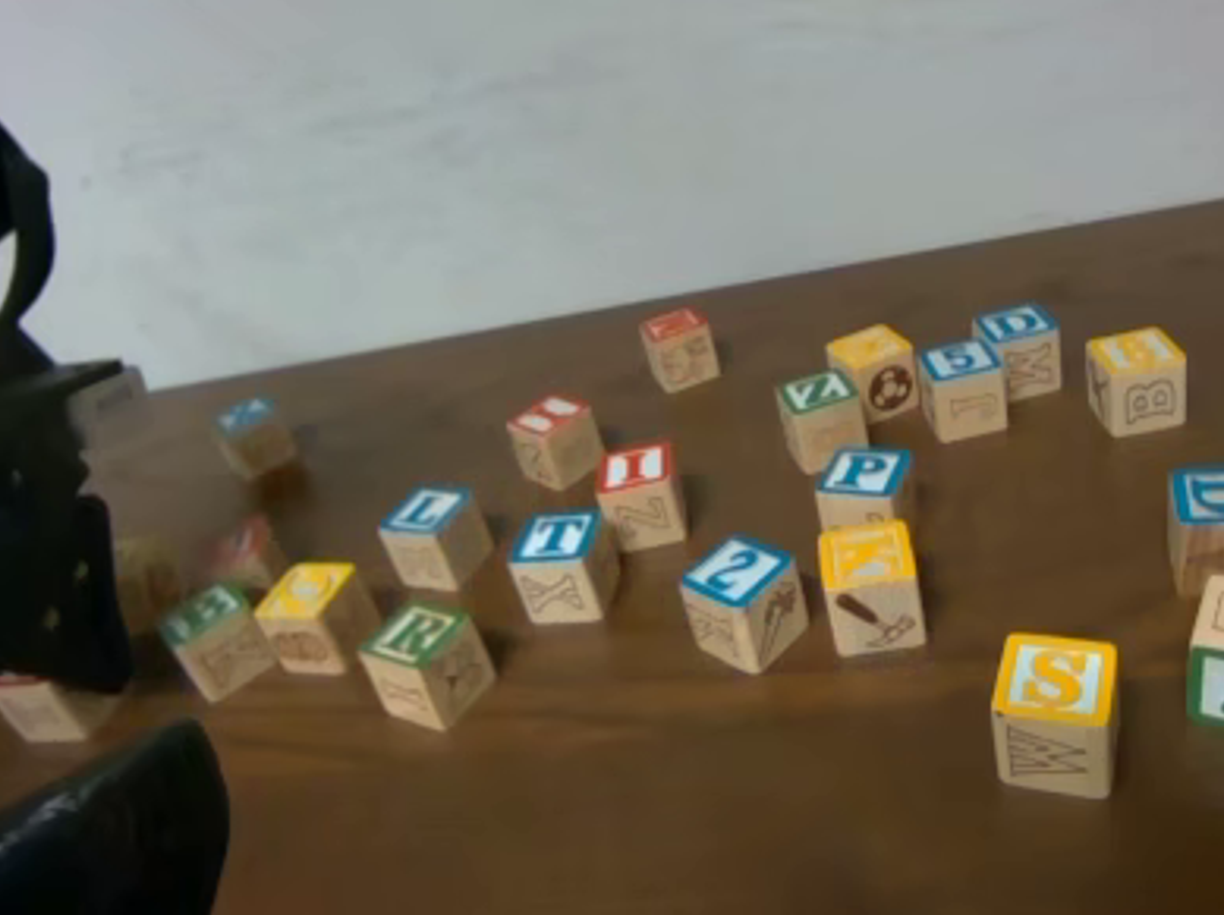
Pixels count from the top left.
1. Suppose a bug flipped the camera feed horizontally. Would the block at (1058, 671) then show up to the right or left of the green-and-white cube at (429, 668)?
Left
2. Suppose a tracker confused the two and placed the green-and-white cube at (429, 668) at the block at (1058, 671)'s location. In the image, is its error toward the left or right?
Right
